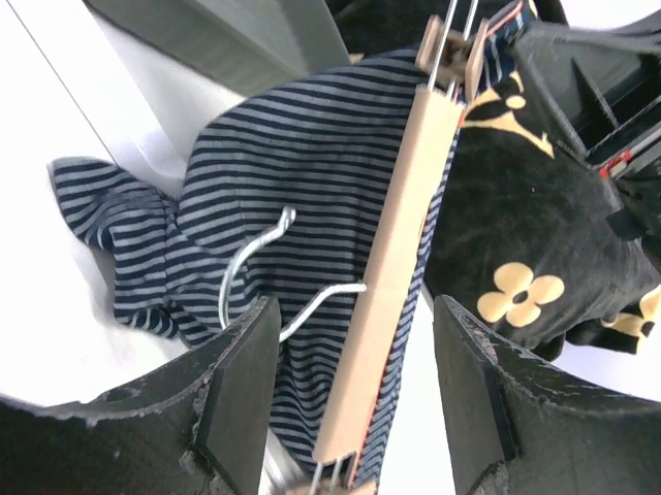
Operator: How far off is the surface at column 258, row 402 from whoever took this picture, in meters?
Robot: about 0.113 m
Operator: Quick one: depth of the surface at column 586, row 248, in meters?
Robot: about 0.540 m
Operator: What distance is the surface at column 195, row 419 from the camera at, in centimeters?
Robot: about 7.2 cm
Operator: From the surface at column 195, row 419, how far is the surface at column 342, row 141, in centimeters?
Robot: about 17.1 cm
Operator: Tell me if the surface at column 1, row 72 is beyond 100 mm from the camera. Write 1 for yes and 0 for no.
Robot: 1
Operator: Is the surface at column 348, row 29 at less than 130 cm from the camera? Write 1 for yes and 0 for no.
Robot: 1
